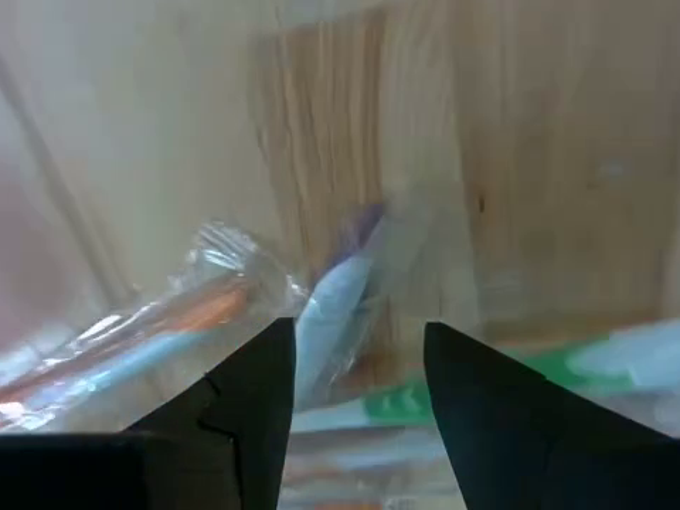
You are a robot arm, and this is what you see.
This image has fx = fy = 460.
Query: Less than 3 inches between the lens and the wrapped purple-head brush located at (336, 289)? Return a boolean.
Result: false
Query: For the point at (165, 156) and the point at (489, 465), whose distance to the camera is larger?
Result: the point at (165, 156)
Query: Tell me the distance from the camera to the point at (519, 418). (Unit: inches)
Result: 3 inches
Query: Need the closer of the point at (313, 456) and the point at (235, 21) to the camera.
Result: the point at (235, 21)
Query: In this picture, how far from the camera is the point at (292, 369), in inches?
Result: 4 inches
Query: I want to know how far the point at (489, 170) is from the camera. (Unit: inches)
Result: 4 inches
